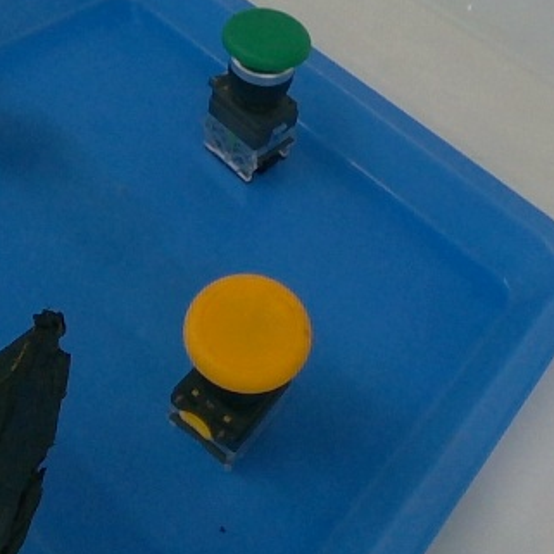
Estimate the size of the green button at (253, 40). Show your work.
Real size: about 3.7 cm
Opposite edges: (223, 40), (309, 40)
Apparent size = 309 - 223 = 86 px
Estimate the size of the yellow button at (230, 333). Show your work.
Real size: about 3.8 cm
Opposite edges: (183, 333), (309, 333)
Apparent size = 309 - 183 = 126 px
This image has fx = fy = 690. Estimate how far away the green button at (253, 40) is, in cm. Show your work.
Depth = focal length * real size / apparent size = 690 * 3.7 / 86 = 29.7 cm
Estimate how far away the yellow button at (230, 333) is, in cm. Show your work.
Depth = focal length * real size / apparent size = 690 * 3.8 / 126 = 20.8 cm
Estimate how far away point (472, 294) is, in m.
0.322
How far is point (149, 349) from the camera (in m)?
0.275
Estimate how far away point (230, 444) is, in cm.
22.7
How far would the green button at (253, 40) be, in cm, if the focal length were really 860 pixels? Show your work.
Depth = focal length * real size / apparent size = 860 * 3.7 / 86 = 37.0 cm
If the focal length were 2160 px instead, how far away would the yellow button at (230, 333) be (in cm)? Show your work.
Depth = focal length * real size / apparent size = 2160 * 3.8 / 126 = 65.1 cm
